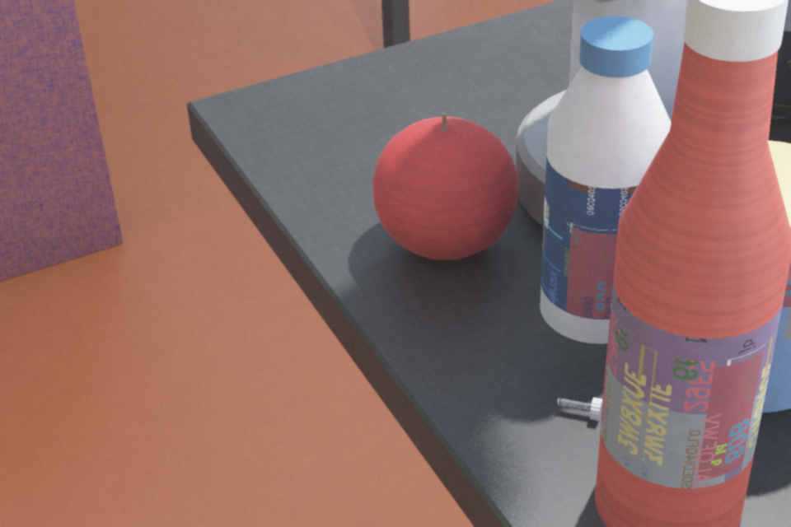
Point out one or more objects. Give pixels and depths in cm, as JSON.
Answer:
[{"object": "bottle", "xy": [596, 172], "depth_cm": 56.2}]

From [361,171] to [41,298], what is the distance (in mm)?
1317

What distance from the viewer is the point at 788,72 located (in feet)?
2.440

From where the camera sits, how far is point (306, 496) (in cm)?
162.5

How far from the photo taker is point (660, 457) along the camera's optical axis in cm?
48.7

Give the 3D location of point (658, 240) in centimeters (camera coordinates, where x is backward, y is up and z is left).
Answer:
(-43.8, 0.8, -8.8)

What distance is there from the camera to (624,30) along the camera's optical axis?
0.550 m

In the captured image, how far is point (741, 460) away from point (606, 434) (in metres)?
0.051

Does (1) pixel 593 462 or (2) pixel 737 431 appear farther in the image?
(1) pixel 593 462

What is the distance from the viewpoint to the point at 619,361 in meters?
0.479

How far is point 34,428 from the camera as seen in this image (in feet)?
5.695

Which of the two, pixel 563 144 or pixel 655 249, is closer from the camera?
pixel 655 249

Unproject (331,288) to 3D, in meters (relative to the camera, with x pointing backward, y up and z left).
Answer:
(-0.660, -0.013, 0.032)

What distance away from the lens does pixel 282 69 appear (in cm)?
247.3

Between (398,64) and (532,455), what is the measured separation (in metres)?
0.349

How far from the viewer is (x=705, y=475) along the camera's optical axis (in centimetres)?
49.0

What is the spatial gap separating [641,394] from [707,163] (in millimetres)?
96

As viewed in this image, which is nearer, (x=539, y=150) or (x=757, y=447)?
(x=757, y=447)
